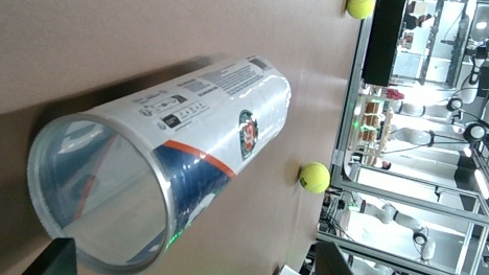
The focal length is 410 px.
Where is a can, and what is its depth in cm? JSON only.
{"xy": [124, 172], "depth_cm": 24.3}
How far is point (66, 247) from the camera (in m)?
0.143
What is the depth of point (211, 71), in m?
0.263
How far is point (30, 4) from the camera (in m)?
0.168
